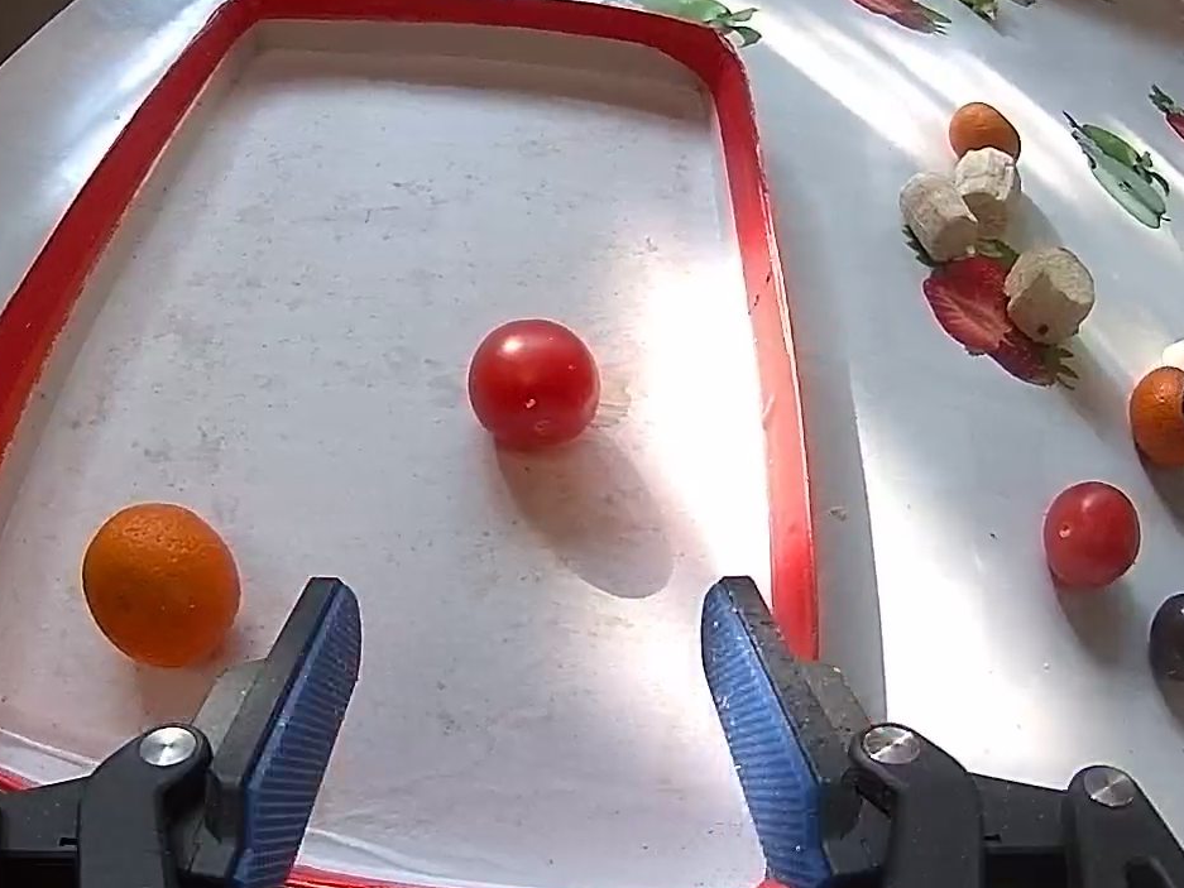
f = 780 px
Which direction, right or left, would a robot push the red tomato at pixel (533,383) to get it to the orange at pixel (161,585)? left
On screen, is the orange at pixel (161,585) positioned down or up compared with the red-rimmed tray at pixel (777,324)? down
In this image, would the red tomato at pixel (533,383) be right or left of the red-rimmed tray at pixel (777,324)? left
